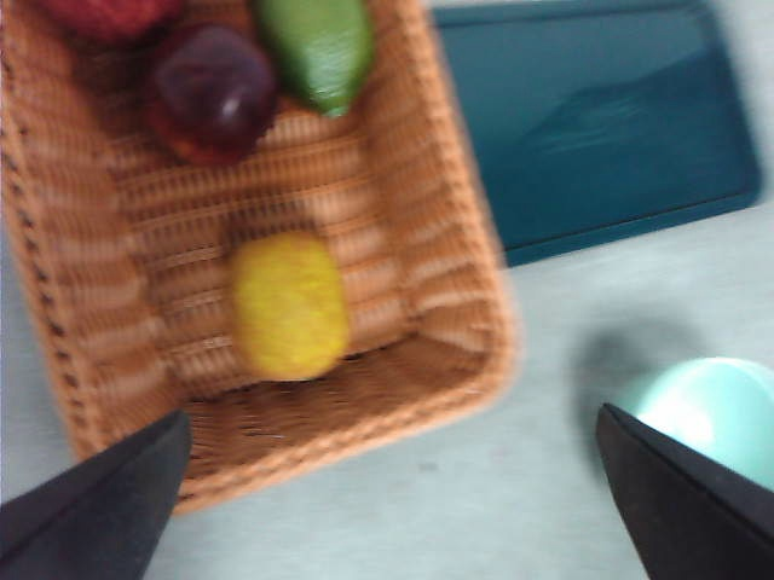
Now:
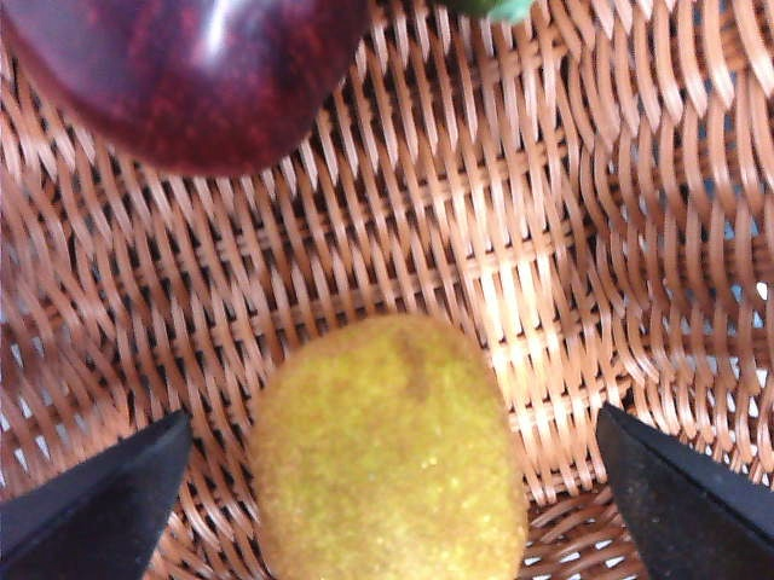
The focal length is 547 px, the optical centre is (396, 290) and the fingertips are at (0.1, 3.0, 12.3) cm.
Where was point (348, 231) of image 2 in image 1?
[261, 209]
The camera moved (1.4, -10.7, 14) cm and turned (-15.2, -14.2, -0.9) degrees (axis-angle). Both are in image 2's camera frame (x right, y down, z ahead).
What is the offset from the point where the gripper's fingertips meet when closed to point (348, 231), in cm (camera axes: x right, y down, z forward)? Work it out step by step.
Match in image 1: (261, 209)
Lens distortion: small
Without the rotation = (261, 209) rotated by (15.2, 14.2, 0.9) degrees = (398, 54)
Parallax in y = 54 - 231 = -177 px
Pixels from centre = 54 - 290 = -236 px
Depth = (focal length * move down - pixels from centre * move ahead) / parallax = (547 * (-10.7) - (-236) * 14) / (-177) = (-5852.9 - (-3304)) / (-177) = -2548.9 / (-177) = 14.4 cm
Right of the camera = (x - centre x) * depth / focal length = (348 - 396) * 14.4 / 547 = -1.3 cm
Down from the camera = (y - centre y) * depth / focal length = (231 - 290) * 14.4 / 547 = -1.6 cm
From the fingertips = (right, down, depth) - fingertips = (-1.3, -1.6, 14.4) - (0.1, 3.0, 12.3) = (-1.4, -4.6, 2.1) cm
If I closed now, would that point be between the fingertips? no
